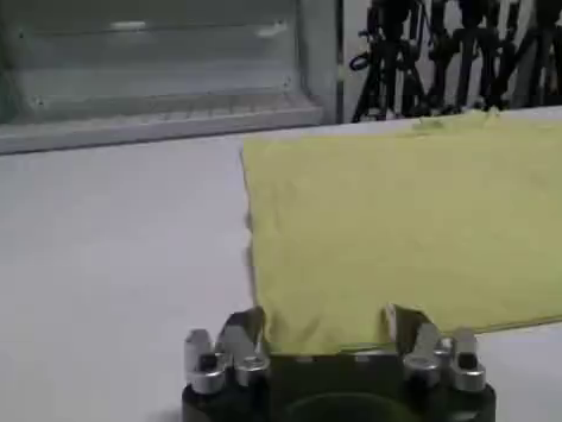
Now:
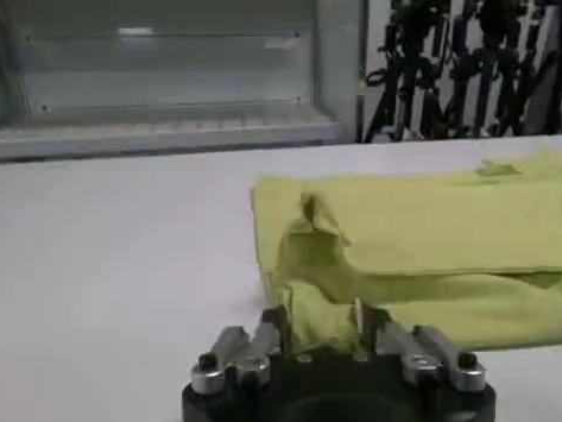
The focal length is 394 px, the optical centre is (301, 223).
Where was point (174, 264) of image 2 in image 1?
[156, 229]
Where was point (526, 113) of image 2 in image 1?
[509, 91]
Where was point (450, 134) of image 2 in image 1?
[433, 114]
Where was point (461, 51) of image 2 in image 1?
[441, 32]
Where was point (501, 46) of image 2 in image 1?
[481, 26]
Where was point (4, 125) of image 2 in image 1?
[3, 122]
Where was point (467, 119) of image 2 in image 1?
[449, 98]
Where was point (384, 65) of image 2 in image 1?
[367, 49]
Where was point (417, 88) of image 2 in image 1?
[397, 70]
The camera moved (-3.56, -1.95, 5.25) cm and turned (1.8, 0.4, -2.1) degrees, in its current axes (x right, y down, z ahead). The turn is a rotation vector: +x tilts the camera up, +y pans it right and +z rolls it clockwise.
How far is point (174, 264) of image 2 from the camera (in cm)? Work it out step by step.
Match in image 1: (156, 229)
Lens distortion: small
Without the rotation = (156, 229) rotated by (-1.8, -0.4, 2.1) degrees = (152, 236)
Shift in y = 236 - 264 = -28 px
Pixels from centre = 236 - 223 = 13 px
Depth = (focal length * move down - pixels from centre * move ahead) / shift = (394 * (-1.95) - 13 * 5.25) / (-28) = (-768.3 - 68.25) / (-28) = -836.55 / (-28) = 29.9 cm
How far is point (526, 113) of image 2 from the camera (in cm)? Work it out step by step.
Match in image 1: (509, 91)
Lens distortion: small
Without the rotation = (509, 91) rotated by (-1.8, -0.4, 2.1) degrees = (508, 113)
Shift in x = 508 - 526 = -18 px
Pixels from centre = 508 - 301 = 207 px
Depth = (focal length * move right - pixels from centre * move ahead) / shift = (394 * (-3.56) - 207 * 5.25) / (-18) = (-1402.64 - 1086.75) / (-18) = -2489.39 / (-18) = 138.3 cm
